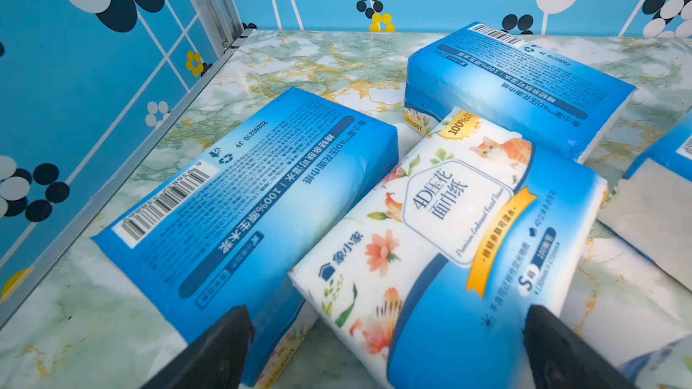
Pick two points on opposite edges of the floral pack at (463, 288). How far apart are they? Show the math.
Physical size: about 13.0 cm
Endpoints: (375, 377), (585, 167)
Size in pixels = sqrt((585 - 375)^2 + (377 - 167)^2) = 297 px
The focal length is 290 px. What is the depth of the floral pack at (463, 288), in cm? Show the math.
Distance = focal length * physical size / size in pixels = 290 * 13.0 / 297 = 12.7 cm
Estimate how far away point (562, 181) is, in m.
0.14
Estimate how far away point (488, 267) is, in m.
0.11
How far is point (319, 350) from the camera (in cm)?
15.5
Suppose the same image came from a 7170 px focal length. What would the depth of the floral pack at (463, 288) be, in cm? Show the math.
Distance = focal length * physical size / size in pixels = 7170 * 13.0 / 297 = 313.8 cm
